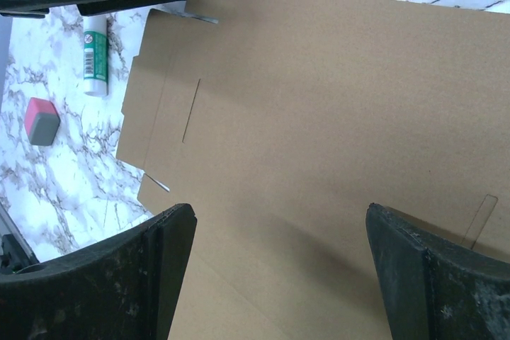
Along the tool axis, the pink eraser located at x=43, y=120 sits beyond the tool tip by 20.0 cm.
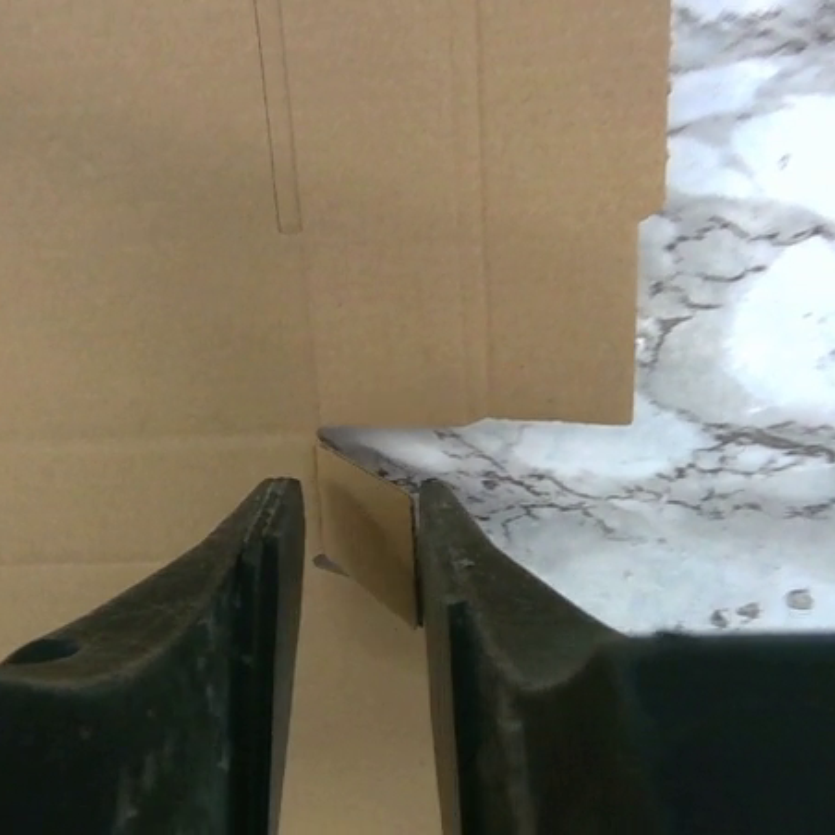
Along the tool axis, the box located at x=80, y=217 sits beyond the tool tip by 6.3 cm.
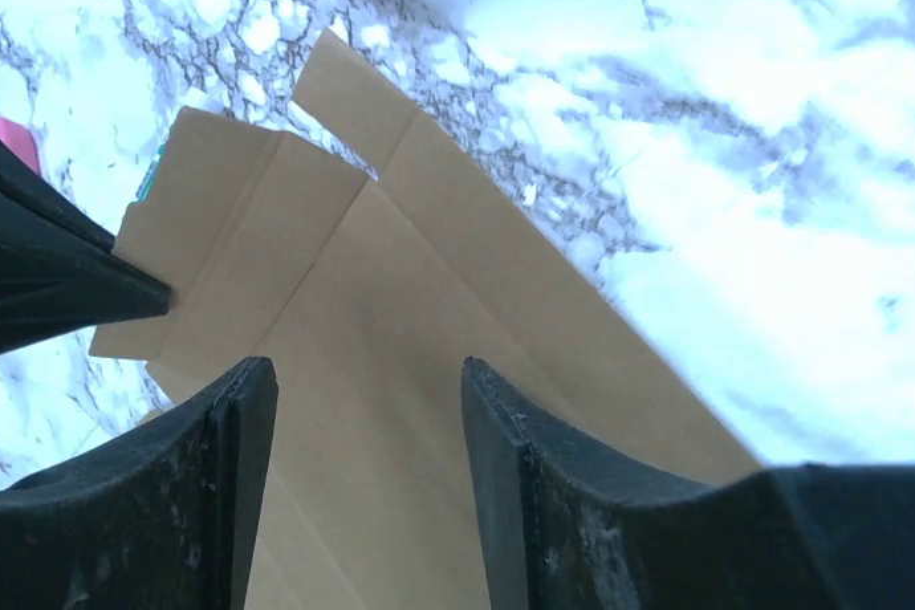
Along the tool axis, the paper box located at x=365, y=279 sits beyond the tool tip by 5.2 cm.
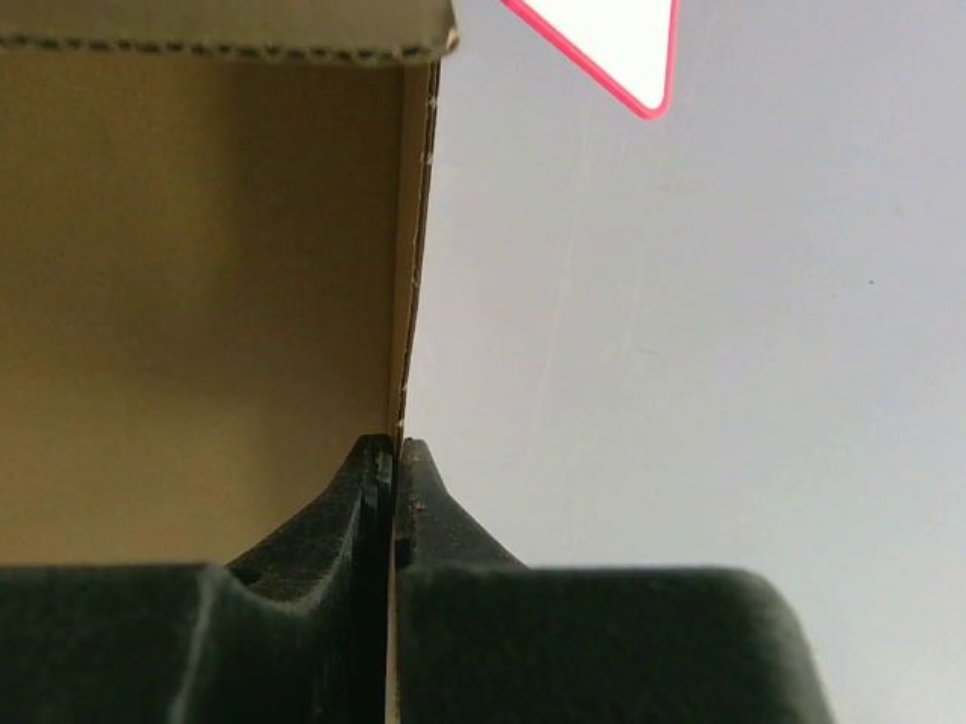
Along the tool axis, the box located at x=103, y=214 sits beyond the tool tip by 4.2 cm.
